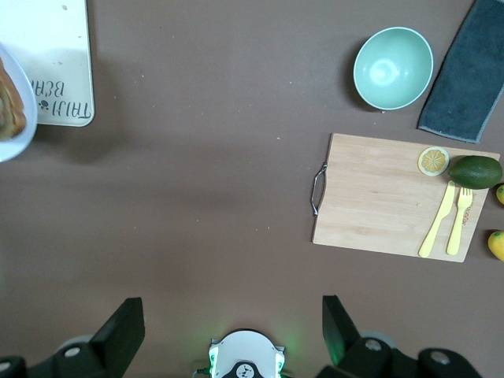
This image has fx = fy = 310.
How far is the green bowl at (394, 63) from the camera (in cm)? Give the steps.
True size ~ 13.5 cm
Opposite edges: (393, 27), (393, 109)
Size in pixels = 109 - 27 = 82 px
Distance = focal length * true size / size in pixels = 310 * 13.5 / 82 = 51.0 cm
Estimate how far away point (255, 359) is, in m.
0.680
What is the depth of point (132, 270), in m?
0.718
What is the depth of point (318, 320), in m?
0.725
